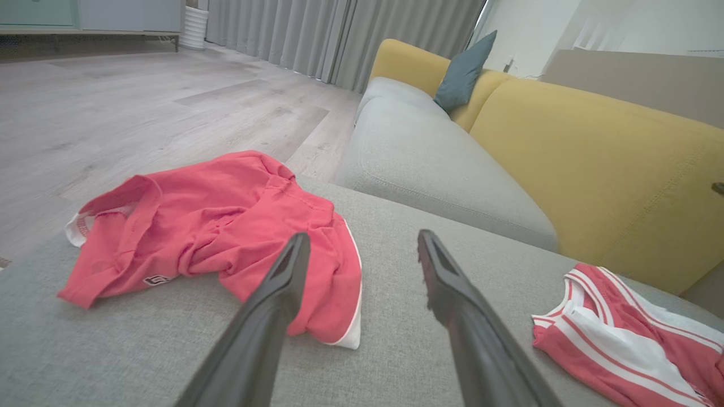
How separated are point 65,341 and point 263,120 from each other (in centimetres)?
167.3

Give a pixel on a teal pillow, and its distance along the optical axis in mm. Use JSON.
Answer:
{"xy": [464, 71], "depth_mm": 1695}

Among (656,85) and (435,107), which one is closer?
(656,85)

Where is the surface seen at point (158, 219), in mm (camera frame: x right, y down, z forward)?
(-183, 3, 244)

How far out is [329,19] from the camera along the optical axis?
10.174 ft

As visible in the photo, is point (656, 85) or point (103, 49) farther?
point (103, 49)

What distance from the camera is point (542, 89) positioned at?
1067 mm

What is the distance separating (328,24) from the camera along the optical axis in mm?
3129

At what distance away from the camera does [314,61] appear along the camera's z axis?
3326mm

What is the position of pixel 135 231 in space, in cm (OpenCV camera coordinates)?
(-18.2, 1.2, 21.6)

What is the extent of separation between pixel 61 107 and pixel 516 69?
99.42 inches

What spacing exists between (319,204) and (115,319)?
0.618 feet

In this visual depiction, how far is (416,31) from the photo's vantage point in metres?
3.142

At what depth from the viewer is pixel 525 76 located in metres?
1.760

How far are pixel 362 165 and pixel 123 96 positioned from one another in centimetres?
144.3

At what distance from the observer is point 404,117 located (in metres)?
1.081

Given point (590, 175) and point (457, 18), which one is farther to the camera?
point (457, 18)

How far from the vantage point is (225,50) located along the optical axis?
319.0 centimetres
